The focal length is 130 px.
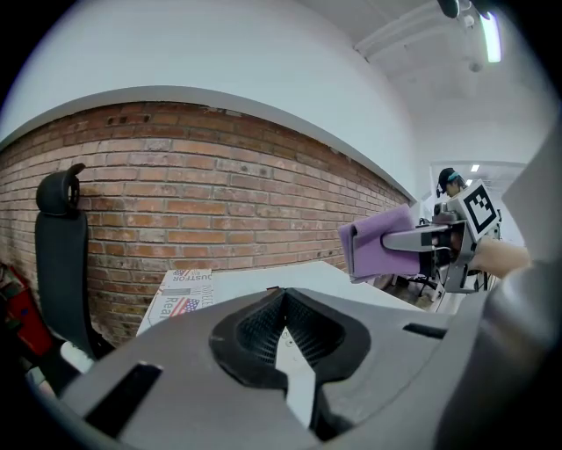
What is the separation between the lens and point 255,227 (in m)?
0.589

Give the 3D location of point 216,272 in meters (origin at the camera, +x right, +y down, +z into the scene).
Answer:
(-0.286, 0.210, 0.527)

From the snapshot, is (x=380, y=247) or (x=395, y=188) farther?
(x=395, y=188)

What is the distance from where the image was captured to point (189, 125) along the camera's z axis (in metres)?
0.395

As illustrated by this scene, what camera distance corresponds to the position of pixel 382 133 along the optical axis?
0.771 meters

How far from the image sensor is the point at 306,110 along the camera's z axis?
1.540 ft

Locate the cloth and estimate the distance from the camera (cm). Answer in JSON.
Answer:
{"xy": [378, 243], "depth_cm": 18.4}

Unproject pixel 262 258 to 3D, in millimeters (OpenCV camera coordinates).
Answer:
(-95, 168, 621)

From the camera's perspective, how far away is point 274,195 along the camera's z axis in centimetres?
61.1

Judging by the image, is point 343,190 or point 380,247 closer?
point 380,247

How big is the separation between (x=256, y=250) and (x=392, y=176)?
4.101 feet

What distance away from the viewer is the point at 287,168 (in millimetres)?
623

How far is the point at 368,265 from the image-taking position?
0.197 m

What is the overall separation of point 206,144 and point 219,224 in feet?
1.086

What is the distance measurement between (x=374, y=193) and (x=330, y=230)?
65.8cm

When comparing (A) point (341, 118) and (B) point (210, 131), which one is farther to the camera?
(A) point (341, 118)

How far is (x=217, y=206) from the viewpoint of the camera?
1.646 feet

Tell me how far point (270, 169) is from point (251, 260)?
43.2cm
